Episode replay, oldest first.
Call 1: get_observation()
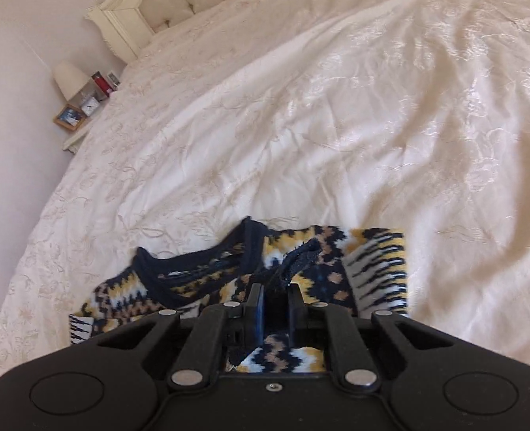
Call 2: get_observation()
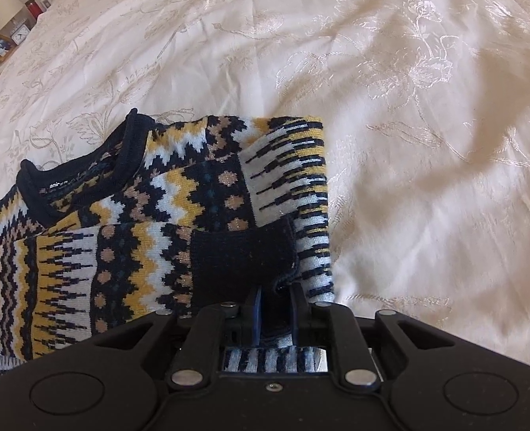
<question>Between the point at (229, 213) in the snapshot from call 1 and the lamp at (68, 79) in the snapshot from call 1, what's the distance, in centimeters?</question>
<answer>They're about 174.5 centimeters apart.</answer>
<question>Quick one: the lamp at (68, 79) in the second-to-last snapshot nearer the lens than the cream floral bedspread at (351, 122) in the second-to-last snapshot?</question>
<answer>No</answer>
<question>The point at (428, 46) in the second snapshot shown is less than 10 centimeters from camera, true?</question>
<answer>No</answer>
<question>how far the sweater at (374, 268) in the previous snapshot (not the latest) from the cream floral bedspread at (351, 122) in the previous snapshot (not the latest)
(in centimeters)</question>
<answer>Roughly 20.7 centimeters.</answer>
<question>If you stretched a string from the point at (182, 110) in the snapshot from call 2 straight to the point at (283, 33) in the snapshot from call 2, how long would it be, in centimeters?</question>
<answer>approx 12.3 centimeters</answer>
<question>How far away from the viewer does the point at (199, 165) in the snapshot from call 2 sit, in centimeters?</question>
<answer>Maybe 20.2 centimeters.</answer>
